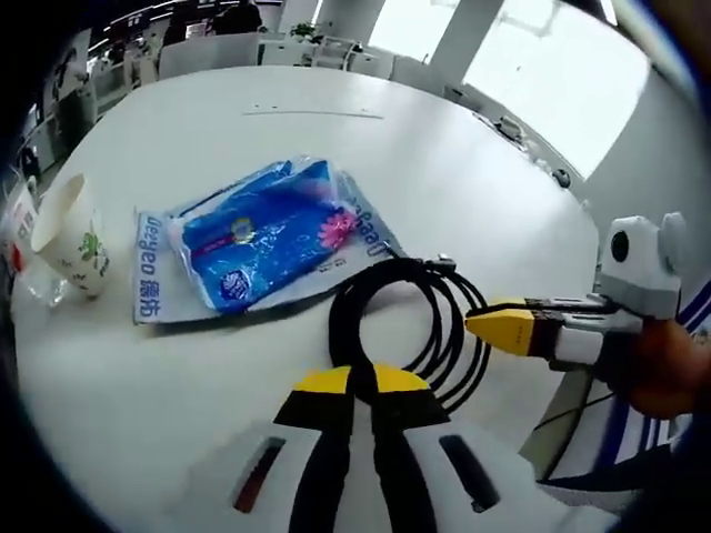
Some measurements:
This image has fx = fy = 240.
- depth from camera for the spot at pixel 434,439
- 2.1 inches
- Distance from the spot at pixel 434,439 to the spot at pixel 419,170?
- 13.8 inches
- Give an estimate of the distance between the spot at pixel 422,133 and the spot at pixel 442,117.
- 13.3 inches
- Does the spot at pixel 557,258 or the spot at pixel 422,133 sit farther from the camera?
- The spot at pixel 422,133
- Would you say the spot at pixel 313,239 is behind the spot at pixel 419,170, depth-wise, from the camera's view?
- No
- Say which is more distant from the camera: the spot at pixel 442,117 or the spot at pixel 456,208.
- The spot at pixel 442,117
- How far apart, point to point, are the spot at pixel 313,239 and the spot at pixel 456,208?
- 8.6 inches
